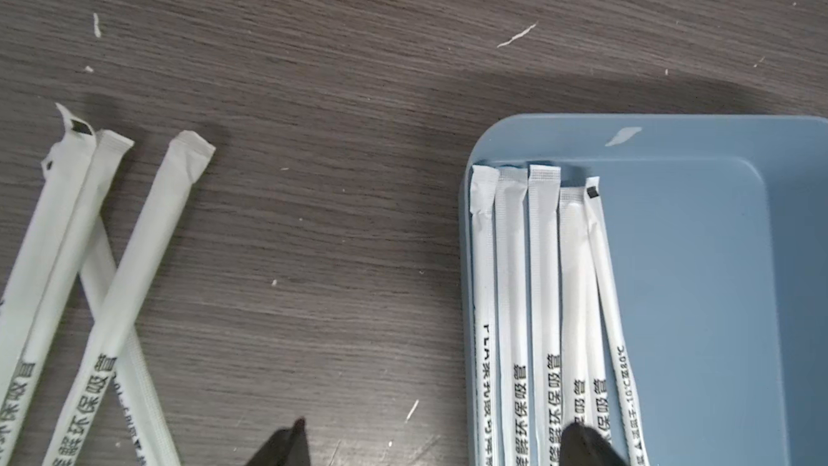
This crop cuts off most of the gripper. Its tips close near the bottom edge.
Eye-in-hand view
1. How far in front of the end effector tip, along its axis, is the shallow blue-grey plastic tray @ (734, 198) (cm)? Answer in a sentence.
The fingertips would draw even with the shallow blue-grey plastic tray @ (734, 198) after a forward move of 14 cm.
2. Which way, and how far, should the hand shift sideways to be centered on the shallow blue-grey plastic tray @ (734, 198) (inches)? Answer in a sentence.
For the fingers to line up with the shallow blue-grey plastic tray @ (734, 198), the hand should shift 6 in right.
